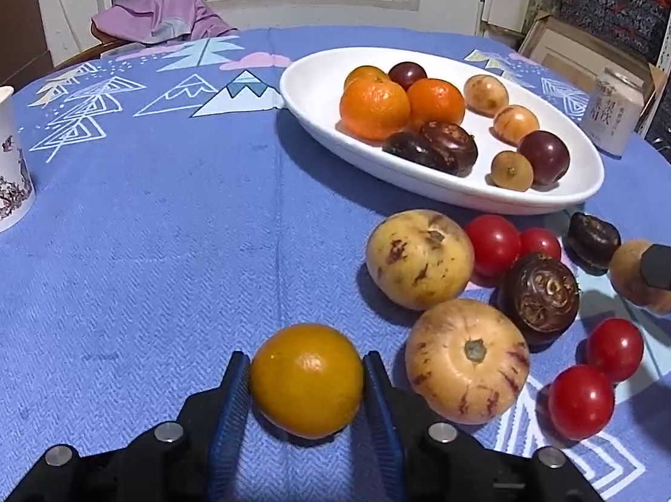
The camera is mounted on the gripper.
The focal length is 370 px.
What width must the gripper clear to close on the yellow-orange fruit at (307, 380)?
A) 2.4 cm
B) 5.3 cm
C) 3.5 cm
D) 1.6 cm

C) 3.5 cm

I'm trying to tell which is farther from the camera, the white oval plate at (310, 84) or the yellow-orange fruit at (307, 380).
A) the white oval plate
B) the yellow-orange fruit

A) the white oval plate

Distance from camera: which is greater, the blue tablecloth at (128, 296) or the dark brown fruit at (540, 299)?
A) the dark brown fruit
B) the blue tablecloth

B) the blue tablecloth

